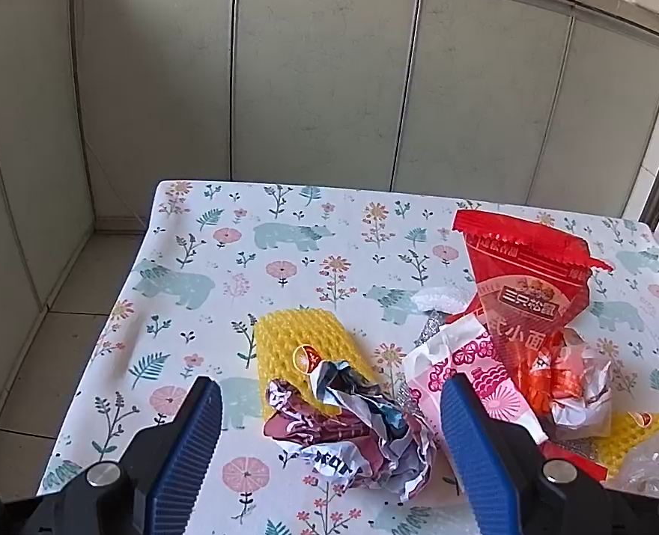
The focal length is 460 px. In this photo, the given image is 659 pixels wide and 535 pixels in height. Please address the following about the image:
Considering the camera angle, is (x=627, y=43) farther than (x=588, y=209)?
No

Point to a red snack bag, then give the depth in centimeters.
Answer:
(525, 299), 20.3 centimeters

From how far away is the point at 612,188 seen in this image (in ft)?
3.87

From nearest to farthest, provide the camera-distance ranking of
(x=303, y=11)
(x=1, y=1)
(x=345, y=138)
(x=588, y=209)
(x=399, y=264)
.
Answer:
1. (x=399, y=264)
2. (x=1, y=1)
3. (x=303, y=11)
4. (x=345, y=138)
5. (x=588, y=209)

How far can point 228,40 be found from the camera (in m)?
0.89

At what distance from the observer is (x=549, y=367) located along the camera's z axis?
20.9 centimetres

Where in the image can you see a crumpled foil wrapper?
[360, 434]

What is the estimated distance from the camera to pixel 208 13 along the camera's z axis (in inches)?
33.45

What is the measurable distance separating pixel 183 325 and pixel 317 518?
0.15m

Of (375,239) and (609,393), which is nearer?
(609,393)

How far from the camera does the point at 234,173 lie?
108.3 cm

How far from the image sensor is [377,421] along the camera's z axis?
0.18m

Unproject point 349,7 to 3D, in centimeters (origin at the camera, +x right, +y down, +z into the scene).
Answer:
(4.1, -55.2, 87.2)

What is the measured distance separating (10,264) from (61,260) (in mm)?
243

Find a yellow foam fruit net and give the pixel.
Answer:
(292, 353)

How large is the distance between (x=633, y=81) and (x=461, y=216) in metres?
1.19

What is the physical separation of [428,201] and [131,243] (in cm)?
93.5

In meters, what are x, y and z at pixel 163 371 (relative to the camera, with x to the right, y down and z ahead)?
(-0.096, 0.060, 0.252)

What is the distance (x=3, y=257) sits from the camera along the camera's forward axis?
0.68 meters

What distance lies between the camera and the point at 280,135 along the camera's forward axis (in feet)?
3.40
